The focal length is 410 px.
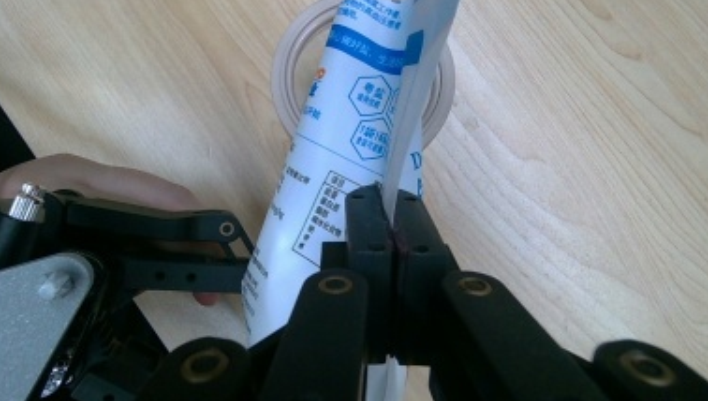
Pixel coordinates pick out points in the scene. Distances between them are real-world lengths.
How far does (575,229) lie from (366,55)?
21.0 cm

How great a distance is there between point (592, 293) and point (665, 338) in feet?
0.180

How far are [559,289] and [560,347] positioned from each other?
9.15 inches

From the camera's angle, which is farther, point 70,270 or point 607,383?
point 70,270

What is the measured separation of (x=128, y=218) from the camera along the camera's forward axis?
13.1 cm

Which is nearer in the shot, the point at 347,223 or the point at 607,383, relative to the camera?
the point at 607,383

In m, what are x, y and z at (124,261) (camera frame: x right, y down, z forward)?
(-0.076, 0.020, 0.133)

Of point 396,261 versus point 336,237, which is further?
point 336,237

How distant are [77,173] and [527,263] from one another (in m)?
0.253

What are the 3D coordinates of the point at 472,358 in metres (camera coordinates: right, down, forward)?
(0.018, 0.024, 0.061)

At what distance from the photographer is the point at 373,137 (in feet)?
0.419

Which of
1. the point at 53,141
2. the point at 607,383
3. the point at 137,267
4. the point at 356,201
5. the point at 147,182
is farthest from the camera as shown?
the point at 53,141

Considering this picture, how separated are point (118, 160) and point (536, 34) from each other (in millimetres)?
288

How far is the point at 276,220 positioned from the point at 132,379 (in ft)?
0.264

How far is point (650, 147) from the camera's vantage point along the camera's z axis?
0.889ft

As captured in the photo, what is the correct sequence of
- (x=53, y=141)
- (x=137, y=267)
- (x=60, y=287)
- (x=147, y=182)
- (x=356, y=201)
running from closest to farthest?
(x=60, y=287) < (x=356, y=201) < (x=137, y=267) < (x=147, y=182) < (x=53, y=141)

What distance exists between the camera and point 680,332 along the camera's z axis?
0.264 m

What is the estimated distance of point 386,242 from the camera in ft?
0.274

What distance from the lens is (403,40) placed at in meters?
0.122

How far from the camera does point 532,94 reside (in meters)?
0.271

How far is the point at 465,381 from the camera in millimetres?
65

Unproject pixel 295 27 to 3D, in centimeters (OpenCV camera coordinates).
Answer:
(-2.5, -7.4, 17.5)

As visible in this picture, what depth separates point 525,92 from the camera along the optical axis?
0.889 ft
